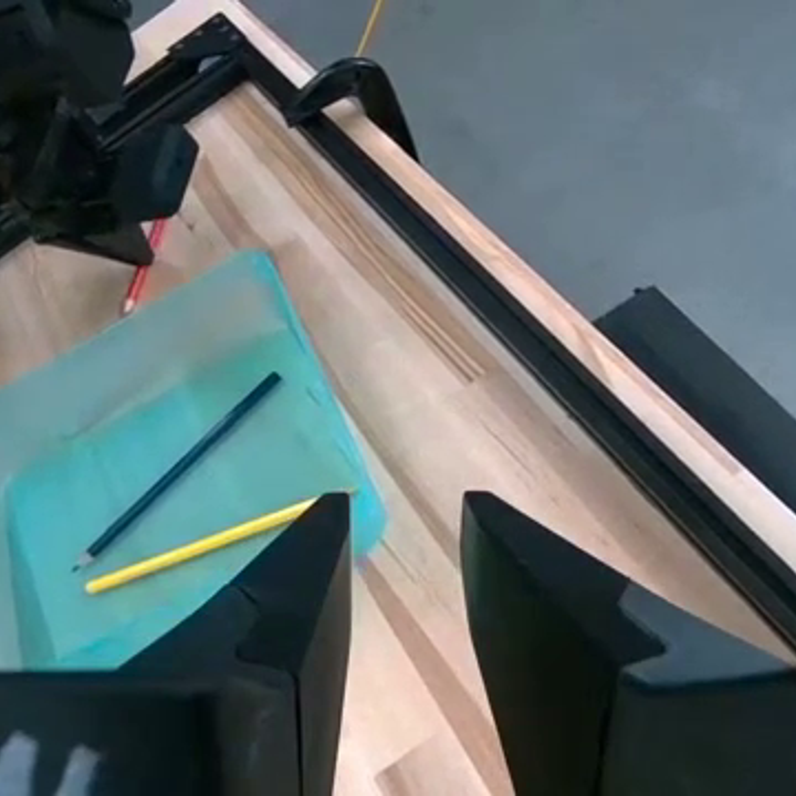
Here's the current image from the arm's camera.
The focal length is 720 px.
Relative to the photo, should the dark pencil at (270, 383) be pushed down or up so it arrives at the yellow pencil at (122, 573)? -> down
left or right: which way does the dark pencil at (270, 383) go to reach the yellow pencil at (122, 573)? -> left
Will moving the gripper forward by 59 cm overshoot the yellow pencil at (122, 573) at the fingertips? True or false? -> True.
